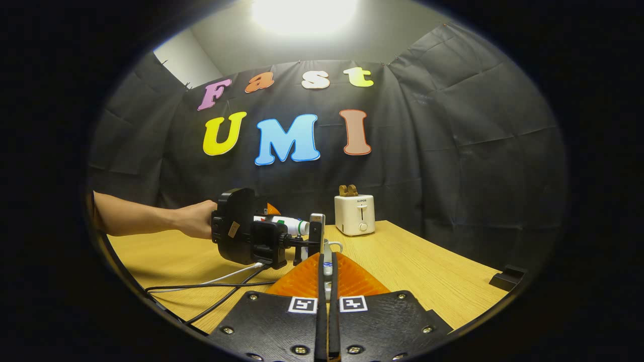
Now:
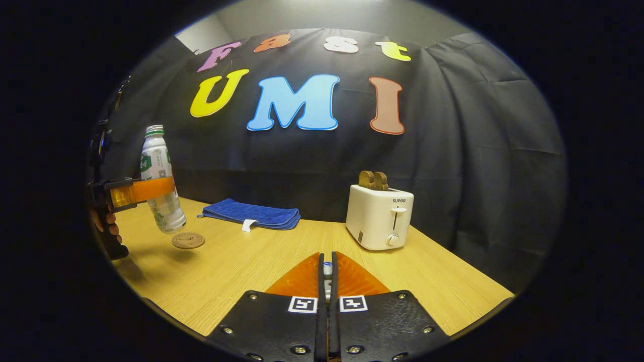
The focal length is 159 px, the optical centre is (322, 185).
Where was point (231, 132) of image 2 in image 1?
[241, 165]
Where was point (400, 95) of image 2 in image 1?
[365, 121]
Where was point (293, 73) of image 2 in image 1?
[282, 114]
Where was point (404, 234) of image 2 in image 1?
[372, 222]
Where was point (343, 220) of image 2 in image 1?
[333, 222]
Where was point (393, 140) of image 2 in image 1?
[364, 158]
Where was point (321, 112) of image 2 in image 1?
[307, 146]
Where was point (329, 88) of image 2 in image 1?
[310, 126]
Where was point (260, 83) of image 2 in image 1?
[258, 125]
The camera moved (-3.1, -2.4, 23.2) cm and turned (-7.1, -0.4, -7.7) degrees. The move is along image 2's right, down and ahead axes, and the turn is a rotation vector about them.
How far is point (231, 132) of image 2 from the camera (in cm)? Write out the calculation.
In image 1: (241, 165)
Lens distortion: too large to triangulate
Depth ≈ 56.2 cm
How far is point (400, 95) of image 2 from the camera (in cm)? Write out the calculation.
In image 1: (365, 121)
Lens distortion: too large to triangulate
Depth ≈ 54.2 cm
